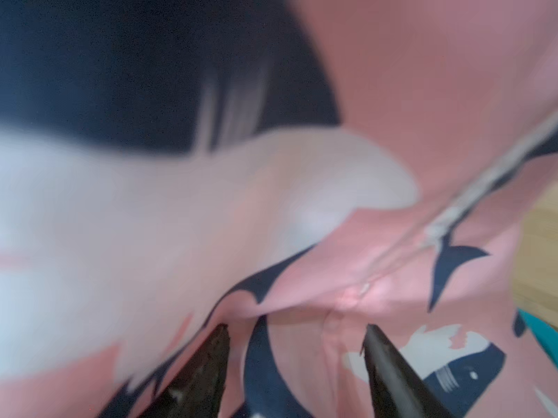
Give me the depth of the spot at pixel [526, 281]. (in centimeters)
26.0 centimeters, roughly.

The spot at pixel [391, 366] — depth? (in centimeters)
Looks like 6.9 centimeters.

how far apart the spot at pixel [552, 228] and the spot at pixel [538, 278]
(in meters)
approx 0.074 meters

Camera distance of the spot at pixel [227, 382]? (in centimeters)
11.2 centimeters, roughly.

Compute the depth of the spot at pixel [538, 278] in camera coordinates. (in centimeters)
Estimated at 25.6 centimeters.

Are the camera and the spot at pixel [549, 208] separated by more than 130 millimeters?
yes

